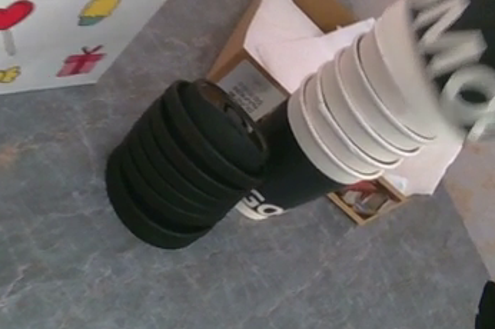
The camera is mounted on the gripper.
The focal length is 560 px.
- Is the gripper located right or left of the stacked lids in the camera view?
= right
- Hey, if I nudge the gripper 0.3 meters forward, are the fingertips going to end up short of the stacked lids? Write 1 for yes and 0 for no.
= 0
